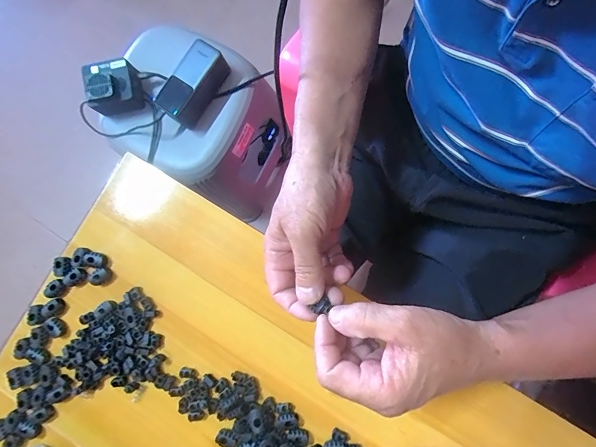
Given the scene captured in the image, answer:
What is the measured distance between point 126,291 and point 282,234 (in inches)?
8.02

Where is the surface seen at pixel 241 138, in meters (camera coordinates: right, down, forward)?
(-0.100, -0.153, 0.618)

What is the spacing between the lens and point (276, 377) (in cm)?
36.1

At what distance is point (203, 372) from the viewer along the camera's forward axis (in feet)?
1.19

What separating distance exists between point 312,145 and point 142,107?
457mm

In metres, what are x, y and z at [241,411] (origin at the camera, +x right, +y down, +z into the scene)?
(-0.056, 0.189, 0.345)

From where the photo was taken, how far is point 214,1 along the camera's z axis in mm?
908

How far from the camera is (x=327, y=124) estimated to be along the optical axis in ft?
0.95

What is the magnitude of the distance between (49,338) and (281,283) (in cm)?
28.1

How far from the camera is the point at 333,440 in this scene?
34.0cm

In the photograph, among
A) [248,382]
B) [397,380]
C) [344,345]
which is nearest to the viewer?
[397,380]

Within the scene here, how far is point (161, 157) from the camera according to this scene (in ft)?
2.01

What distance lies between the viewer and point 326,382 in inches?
9.44

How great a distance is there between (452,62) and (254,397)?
1.195ft

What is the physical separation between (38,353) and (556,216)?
1.912 feet

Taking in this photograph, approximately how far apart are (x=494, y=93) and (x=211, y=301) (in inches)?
13.39

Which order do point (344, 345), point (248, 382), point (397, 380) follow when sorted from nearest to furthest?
point (397, 380) < point (344, 345) < point (248, 382)

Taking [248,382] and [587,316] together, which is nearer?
[587,316]

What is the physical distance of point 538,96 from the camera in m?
0.25

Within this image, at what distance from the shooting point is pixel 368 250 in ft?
1.60

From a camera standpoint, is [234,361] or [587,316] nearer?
[587,316]

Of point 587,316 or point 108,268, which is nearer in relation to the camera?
point 587,316

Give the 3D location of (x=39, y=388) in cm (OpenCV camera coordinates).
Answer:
(-27.7, 17.6, 37.7)
